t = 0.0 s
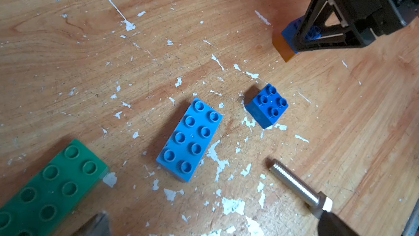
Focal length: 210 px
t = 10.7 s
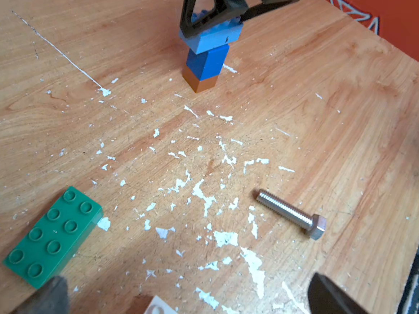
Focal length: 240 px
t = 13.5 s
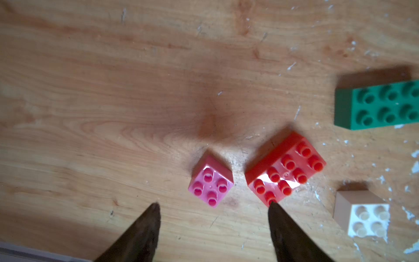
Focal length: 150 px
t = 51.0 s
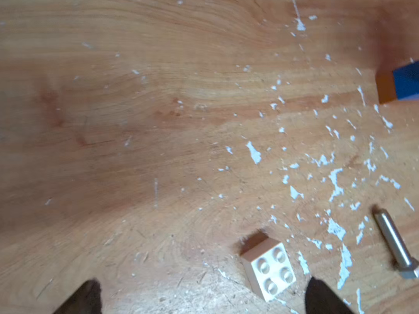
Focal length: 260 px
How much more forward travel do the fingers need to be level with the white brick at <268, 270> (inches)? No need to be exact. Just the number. 3
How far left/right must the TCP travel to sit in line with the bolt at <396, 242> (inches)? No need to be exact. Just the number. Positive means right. +8
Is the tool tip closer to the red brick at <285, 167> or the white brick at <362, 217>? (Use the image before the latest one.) red brick
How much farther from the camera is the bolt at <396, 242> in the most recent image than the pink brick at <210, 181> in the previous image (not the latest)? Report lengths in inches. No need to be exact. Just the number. 5
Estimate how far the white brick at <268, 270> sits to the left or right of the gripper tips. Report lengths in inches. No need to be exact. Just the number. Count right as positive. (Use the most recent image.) +2
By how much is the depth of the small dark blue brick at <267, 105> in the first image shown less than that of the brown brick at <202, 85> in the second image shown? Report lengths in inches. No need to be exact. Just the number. 3
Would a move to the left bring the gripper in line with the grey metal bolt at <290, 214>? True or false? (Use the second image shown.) false
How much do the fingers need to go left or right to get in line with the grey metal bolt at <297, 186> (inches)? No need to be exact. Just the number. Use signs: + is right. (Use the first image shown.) +3
